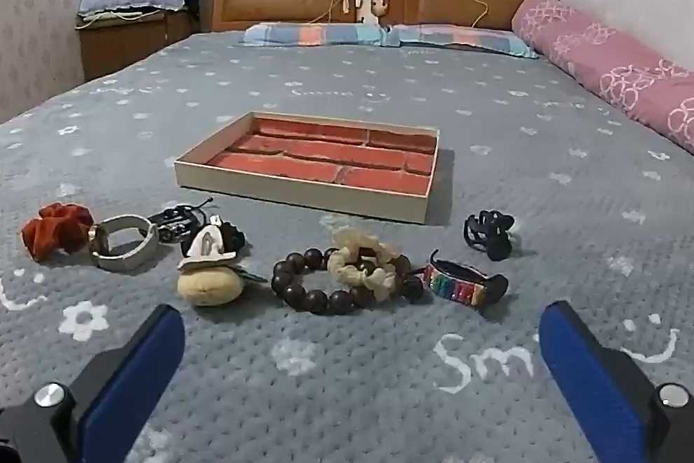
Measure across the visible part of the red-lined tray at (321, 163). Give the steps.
Actual size ≈ 34.3 cm
Edges: (192, 149), (433, 176)
Size in the image = sqrt((433 - 192)^2 + (176 - 149)^2) = 243 px
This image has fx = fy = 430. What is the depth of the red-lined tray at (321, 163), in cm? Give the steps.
Distance = focal length * actual size / size in the image = 430 * 34.3 / 243 = 60.7 cm
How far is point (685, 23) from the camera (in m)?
0.926
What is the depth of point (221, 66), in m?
1.313
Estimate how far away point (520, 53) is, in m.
1.673
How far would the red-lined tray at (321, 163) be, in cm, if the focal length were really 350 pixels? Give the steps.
Distance = focal length * actual size / size in the image = 350 * 34.3 / 243 = 49.4 cm
